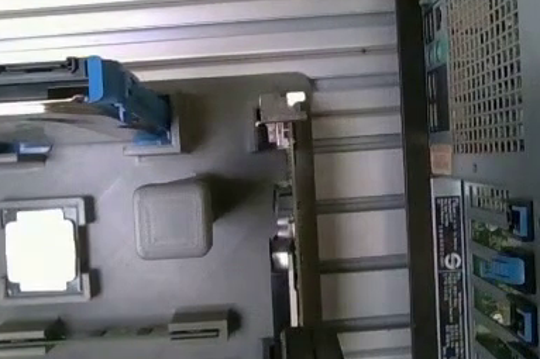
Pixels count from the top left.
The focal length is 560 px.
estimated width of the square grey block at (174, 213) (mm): 29
